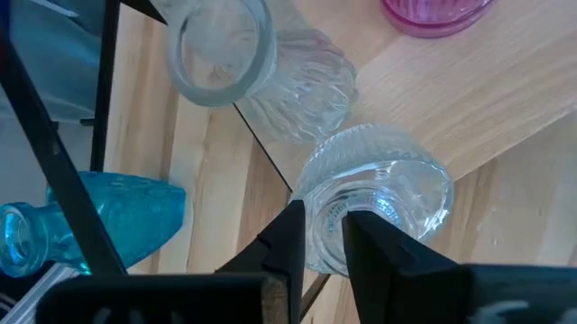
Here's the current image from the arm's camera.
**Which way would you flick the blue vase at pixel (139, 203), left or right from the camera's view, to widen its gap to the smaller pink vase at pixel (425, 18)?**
Left

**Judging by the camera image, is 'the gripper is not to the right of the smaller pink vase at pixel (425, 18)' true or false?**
True

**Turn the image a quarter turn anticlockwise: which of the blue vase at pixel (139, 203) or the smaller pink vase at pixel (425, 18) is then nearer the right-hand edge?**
The blue vase

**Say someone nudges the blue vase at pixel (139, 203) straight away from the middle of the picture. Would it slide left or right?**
Left

